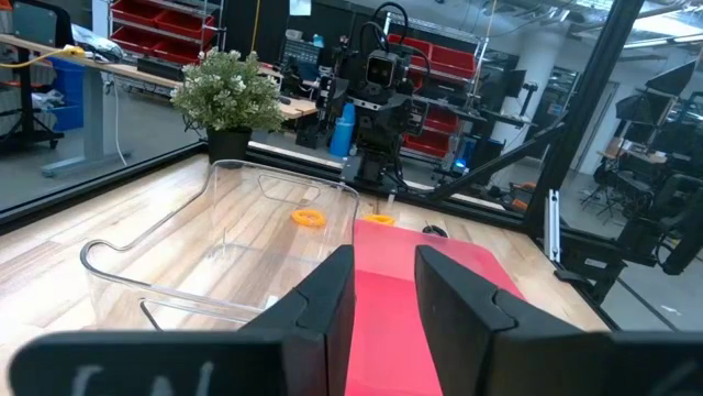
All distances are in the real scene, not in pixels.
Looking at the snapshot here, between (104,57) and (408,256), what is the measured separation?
2.368 meters

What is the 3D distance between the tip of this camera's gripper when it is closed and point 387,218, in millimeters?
532

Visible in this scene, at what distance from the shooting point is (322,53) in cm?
362.1

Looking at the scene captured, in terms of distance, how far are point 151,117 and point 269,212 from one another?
3.901 meters

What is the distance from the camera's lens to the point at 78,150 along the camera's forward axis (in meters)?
2.755

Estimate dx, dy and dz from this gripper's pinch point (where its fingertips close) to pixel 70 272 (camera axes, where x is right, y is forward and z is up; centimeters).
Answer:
(-28.5, 23.1, -5.0)

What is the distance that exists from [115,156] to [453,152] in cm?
295.1

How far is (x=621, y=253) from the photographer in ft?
2.608

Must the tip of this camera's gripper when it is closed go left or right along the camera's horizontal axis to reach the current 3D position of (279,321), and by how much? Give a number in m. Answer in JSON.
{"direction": "left", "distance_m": 0.023}

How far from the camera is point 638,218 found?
30.72 inches

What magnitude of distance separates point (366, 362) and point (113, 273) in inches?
10.47

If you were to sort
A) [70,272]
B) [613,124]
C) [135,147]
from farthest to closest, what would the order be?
[613,124], [135,147], [70,272]

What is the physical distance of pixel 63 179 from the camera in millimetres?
2351

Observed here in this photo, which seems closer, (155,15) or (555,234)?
(555,234)

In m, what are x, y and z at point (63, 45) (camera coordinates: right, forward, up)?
(-1.717, 2.072, 0.916)

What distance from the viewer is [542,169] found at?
0.762 meters

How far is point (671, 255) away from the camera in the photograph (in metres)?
0.733

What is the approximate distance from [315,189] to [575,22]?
448.8 cm

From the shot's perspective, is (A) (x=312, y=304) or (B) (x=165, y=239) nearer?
(A) (x=312, y=304)

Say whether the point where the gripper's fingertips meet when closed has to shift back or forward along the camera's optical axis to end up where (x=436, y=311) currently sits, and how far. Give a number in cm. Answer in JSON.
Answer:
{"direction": "back", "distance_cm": 2.4}

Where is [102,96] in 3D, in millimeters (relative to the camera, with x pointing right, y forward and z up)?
(-1727, 2413, 720)

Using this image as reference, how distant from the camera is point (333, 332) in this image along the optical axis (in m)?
0.064

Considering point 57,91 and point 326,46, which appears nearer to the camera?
point 57,91

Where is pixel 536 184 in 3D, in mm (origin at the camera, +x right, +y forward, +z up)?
(398, 773, 37)

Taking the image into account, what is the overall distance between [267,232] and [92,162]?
8.822 ft

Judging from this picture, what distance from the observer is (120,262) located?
14.55 inches

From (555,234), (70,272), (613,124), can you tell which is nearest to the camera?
(70,272)
